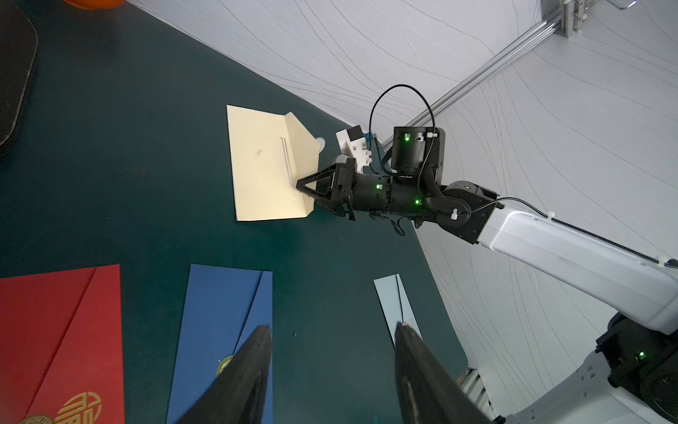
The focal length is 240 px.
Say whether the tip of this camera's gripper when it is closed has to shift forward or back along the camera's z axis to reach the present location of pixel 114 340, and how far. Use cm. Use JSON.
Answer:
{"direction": "forward", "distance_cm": 11.9}

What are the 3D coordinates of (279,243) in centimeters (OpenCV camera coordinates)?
(-9.1, 6.0, 38.4)

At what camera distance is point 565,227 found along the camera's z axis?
0.266m

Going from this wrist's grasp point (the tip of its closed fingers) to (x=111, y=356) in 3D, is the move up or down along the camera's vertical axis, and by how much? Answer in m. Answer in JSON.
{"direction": "down", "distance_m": 0.076}

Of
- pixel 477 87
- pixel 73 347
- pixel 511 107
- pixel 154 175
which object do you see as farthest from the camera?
pixel 477 87

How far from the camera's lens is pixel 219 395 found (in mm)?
62

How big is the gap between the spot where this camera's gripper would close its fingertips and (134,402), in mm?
236

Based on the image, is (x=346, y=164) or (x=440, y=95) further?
(x=440, y=95)

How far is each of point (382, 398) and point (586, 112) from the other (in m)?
0.759

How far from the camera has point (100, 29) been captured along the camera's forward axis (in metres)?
0.330

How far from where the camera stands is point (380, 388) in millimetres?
403

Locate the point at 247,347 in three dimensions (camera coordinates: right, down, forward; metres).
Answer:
(-0.029, 0.045, 0.080)

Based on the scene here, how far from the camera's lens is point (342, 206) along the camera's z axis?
0.348 meters

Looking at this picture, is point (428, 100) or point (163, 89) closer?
point (163, 89)

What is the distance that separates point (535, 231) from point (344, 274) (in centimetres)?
29.9

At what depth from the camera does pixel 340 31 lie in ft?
1.730

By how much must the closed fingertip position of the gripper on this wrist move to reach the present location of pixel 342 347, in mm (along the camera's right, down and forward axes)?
(12, 166, 289)

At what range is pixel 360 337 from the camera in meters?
0.420

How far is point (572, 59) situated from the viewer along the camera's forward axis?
1.994ft

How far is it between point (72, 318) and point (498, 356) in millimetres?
840

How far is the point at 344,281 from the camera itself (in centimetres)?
45.0

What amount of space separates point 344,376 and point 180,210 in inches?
12.77

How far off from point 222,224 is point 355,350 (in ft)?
0.939

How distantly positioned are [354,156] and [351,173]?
2.02 inches

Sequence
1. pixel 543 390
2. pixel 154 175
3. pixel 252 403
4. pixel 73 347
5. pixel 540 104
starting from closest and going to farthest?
1. pixel 252 403
2. pixel 73 347
3. pixel 154 175
4. pixel 543 390
5. pixel 540 104

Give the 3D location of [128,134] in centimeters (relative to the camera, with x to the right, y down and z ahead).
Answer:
(-25.9, -8.2, 29.7)

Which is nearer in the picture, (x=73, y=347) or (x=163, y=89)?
(x=73, y=347)
